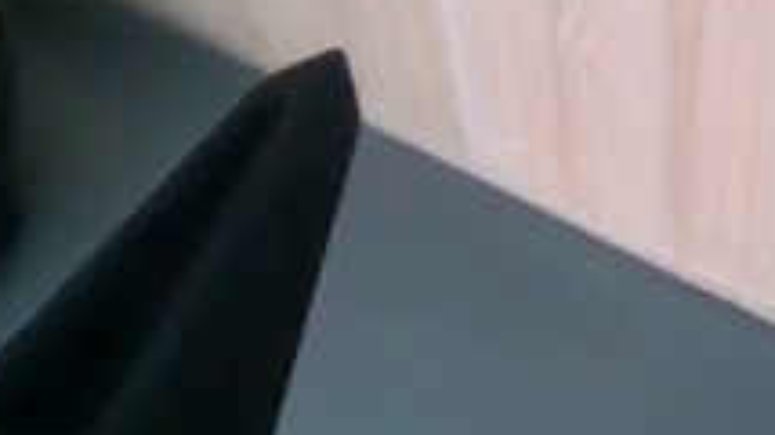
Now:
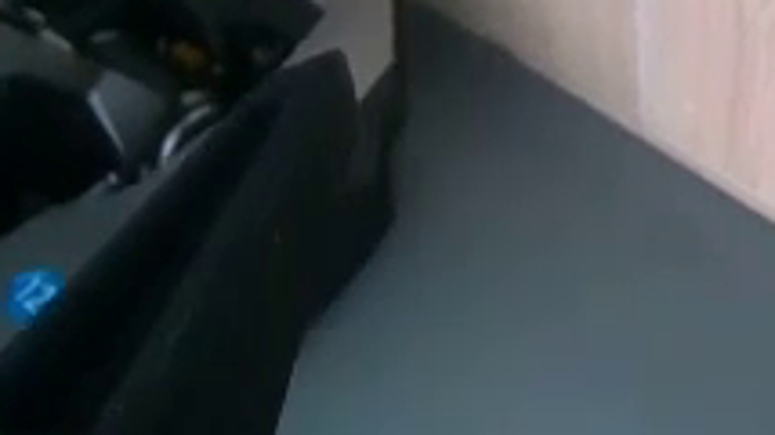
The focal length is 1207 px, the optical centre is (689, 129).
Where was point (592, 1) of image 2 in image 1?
[405, 48]
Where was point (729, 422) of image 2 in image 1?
out of view
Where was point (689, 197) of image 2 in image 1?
[535, 235]
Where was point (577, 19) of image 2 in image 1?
[394, 68]
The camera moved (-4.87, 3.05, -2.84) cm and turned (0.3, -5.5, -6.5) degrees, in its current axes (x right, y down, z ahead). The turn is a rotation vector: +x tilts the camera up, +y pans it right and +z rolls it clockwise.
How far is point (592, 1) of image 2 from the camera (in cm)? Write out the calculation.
Match in image 1: (405, 48)
Lens distortion: small
Without the rotation = (405, 48) rotated by (-0.3, 5.5, 6.5) degrees = (535, 31)
Shift in x = 535 - 592 = -57 px
Pixels from centre = 535 - 689 = -154 px
Depth = (focal length * move right - pixels from centre * move ahead) / shift = (1207 * (-4.87) - (-154) * (-2.84)) / (-57) = (-5878.09 - 437.36) / (-57) = -6315.45 / (-57) = 110.8 cm
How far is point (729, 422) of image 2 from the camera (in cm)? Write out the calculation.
Match in image 1: out of view, so can't triangulate
Estimated depth ≈ 108.6 cm
